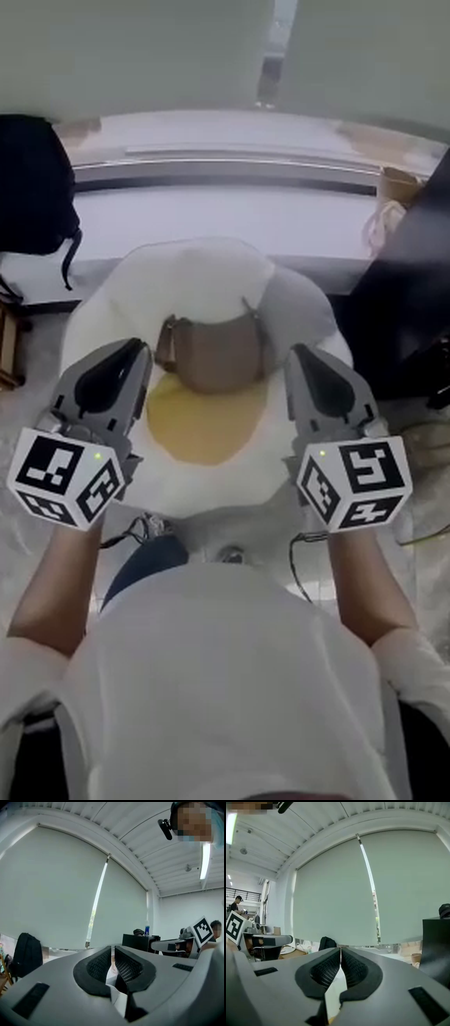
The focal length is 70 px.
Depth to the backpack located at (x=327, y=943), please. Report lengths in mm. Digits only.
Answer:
993
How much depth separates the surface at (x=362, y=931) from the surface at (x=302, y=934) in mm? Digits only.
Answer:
529
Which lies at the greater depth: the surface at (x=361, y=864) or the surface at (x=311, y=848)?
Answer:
surface at (x=311, y=848)
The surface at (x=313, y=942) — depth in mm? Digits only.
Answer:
1229
